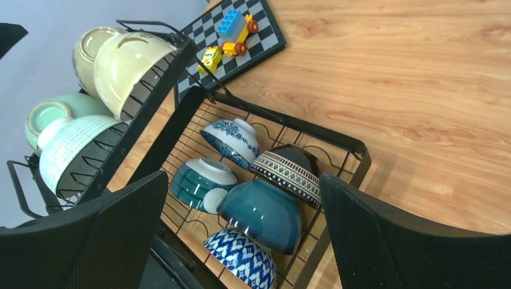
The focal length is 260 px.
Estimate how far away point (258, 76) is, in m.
0.589
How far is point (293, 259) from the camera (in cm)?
38.1
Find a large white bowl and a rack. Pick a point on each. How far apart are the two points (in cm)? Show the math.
Large white bowl: pixel (134, 50), depth ≈ 28.4 cm
Rack: pixel (188, 225), depth ≈ 49.7 cm
Difference across the image ≈ 26.0 cm
Depth difference = 49.7 - 28.4 = 21.3 cm
Total distance = sqrt(difference across the image^2 + depth difference^2) = sqrt(26.0^2 + 21.3^2) = 33.6 cm
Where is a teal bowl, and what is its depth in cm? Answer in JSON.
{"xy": [75, 105], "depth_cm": 35.7}
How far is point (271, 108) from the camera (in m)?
0.534
